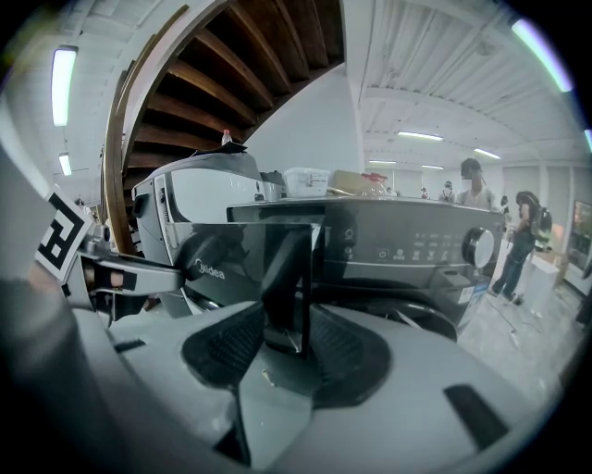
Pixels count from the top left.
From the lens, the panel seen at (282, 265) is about 4 in away.
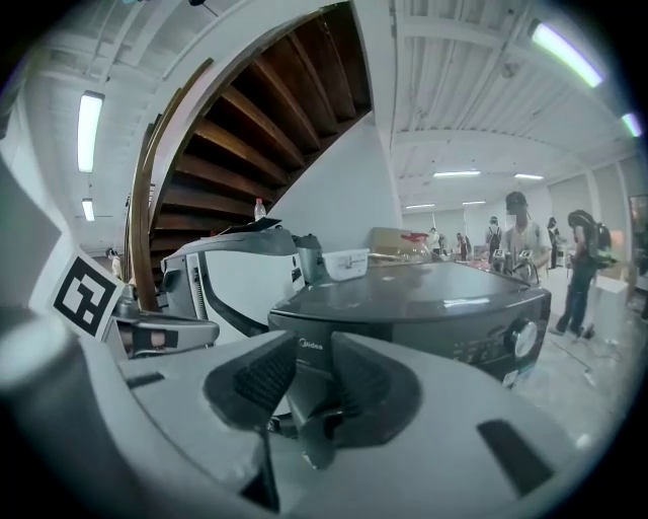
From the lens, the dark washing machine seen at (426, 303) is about 9 in away.
